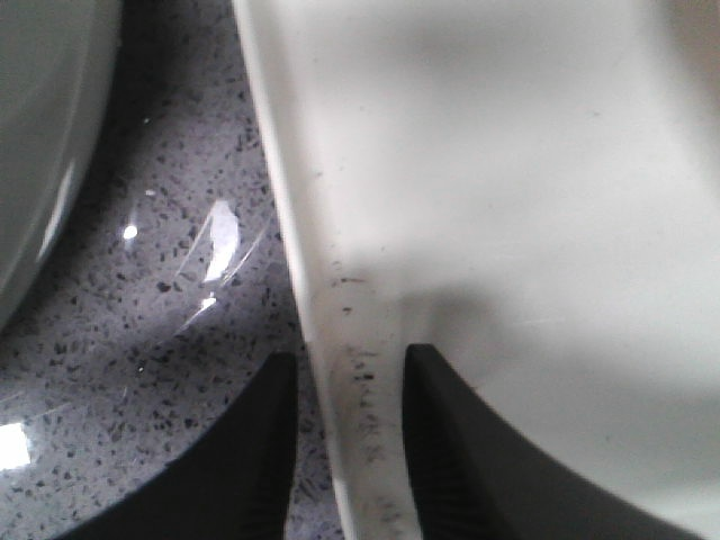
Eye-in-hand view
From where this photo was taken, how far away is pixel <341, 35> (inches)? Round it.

5

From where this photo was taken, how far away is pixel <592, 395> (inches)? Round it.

5

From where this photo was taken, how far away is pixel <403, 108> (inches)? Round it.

5

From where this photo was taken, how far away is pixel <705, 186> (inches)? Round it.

5

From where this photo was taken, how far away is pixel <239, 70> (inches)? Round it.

5

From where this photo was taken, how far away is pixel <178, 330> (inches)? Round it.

6

